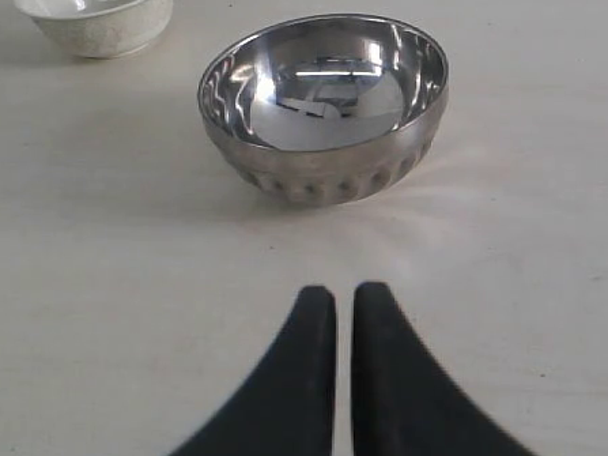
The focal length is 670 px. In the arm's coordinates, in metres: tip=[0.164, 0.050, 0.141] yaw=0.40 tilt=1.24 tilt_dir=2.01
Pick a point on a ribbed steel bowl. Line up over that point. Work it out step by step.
Ribbed steel bowl: pixel (323, 105)
Spot straight below the gripper: below the image
Offset right in the image ≈ -0.023 m
Offset up in the image ≈ 0.241 m
Image right, in the arm's axes = (cos(yaw), sin(yaw)) = (cos(0.40), sin(0.40)) = (0.921, 0.389)
Image up, in the arm's axes = (-sin(yaw), cos(yaw)) = (-0.389, 0.921)
Move = offset right · image right + offset up · image up = -0.023 · (0.921, 0.389) + 0.241 · (-0.389, 0.921) = (-0.115, 0.213) m
Goal = tip + move = (0.164, 0.050) + (-0.115, 0.213) = (0.049, 0.263) m
Distance to move = √((-0.115)² + 0.213²) = 0.242 m
Lined up to begin with (within 0.02 m)? 0.242 ≥ 0.02, so no
